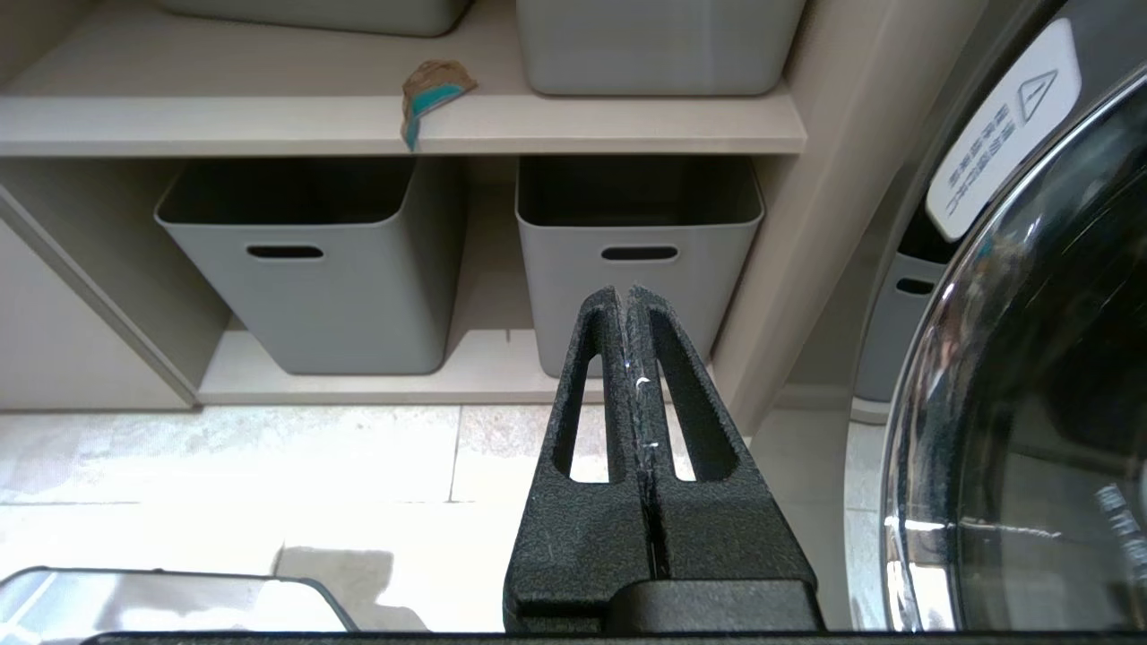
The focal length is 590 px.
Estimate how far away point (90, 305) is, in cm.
63.0
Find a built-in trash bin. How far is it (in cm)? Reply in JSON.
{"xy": [670, 200], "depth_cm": 86.2}
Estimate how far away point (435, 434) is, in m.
0.817
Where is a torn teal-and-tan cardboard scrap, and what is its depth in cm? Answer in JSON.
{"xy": [440, 81], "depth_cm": 50.6}
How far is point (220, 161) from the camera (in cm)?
67.8
